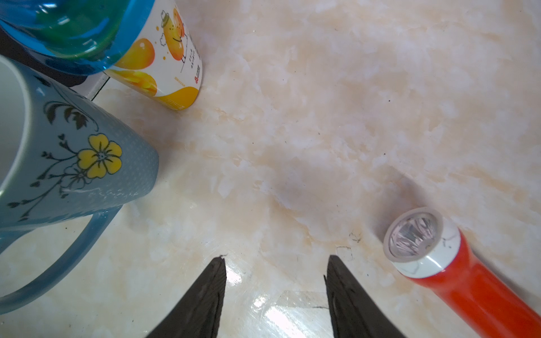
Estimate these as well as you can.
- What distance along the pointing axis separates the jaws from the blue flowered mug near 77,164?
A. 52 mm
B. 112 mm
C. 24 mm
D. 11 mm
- C. 24 mm
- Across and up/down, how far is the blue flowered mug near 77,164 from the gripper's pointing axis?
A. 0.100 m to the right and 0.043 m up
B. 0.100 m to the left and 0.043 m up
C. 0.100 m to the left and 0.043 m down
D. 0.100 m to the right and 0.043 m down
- B. 0.100 m to the left and 0.043 m up
